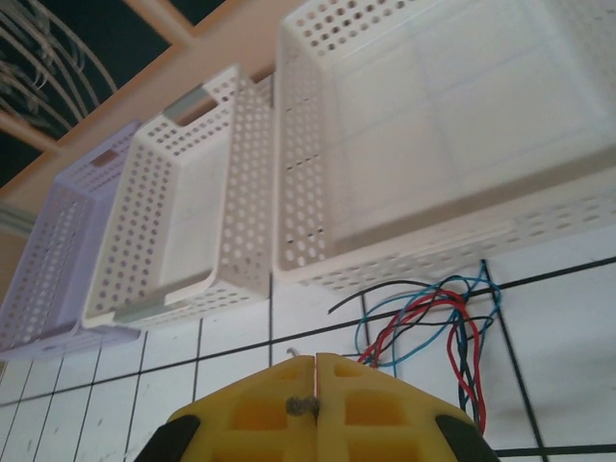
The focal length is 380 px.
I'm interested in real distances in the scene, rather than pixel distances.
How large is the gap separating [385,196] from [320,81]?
20.0 centimetres

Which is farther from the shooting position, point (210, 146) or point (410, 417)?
point (210, 146)

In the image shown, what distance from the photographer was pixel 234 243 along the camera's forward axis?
1.151 feet

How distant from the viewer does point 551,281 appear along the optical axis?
24.9cm

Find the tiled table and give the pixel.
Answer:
[231,356]

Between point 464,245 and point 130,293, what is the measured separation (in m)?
0.392

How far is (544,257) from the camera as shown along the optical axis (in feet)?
0.844

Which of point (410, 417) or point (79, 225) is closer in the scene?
point (410, 417)

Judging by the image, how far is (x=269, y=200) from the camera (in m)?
0.429

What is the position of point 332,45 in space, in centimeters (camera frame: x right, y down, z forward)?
(3.0, -22.9, 45.8)

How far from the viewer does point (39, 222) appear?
25.32 inches

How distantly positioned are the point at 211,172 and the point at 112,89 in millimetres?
221

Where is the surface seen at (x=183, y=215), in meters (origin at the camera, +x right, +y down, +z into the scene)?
(-0.175, -0.028, 0.534)

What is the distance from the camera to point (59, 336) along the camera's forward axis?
430 mm

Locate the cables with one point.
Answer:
[433, 323]

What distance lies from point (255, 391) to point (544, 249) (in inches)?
10.07

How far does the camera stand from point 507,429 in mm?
229

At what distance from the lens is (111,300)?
0.441m

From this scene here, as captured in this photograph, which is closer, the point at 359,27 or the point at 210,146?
the point at 359,27
